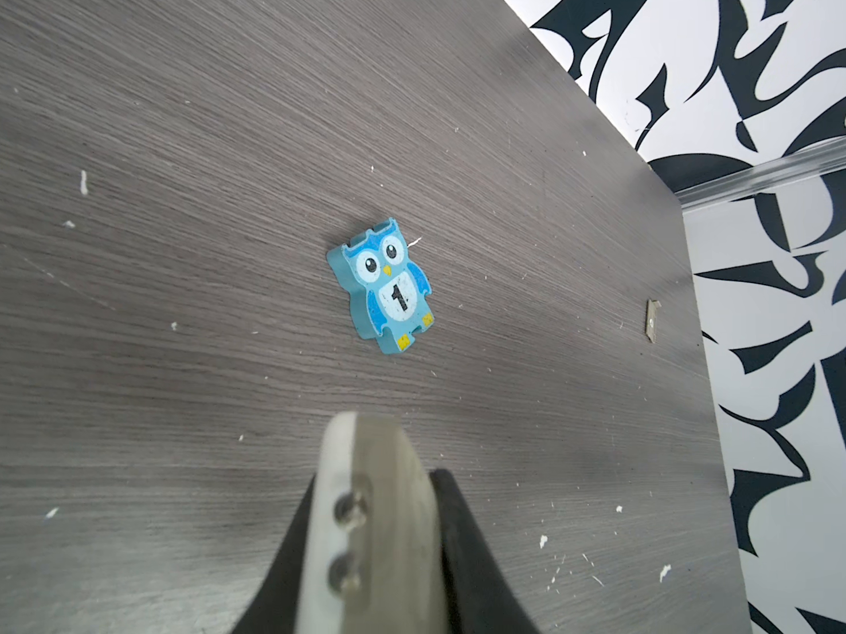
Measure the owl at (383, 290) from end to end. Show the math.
True span ≈ 7.0 cm
Opposite edges: (354, 236), (412, 342)
Span in the image = √((412 − 354)² + (342 − 236)²) = 121 px
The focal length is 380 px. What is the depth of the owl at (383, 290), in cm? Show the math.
Distance = focal length × true span / span in the image = 380 × 7.0 / 121 = 22.0 cm
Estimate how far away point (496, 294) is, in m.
0.327
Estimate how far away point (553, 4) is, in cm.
48.3
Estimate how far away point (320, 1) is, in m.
0.268
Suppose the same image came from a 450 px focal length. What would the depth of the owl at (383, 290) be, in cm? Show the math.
Distance = focal length × true span / span in the image = 450 × 7.0 / 121 = 26.0 cm
